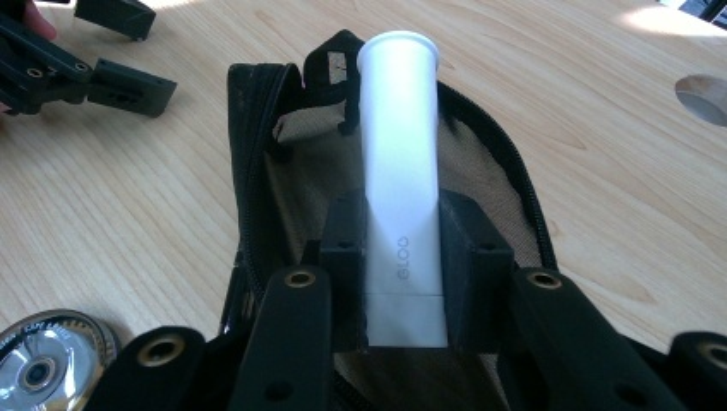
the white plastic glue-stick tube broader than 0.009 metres yes
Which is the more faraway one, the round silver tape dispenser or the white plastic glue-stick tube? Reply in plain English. the round silver tape dispenser
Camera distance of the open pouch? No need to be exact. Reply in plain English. Maybe 0.12 metres.
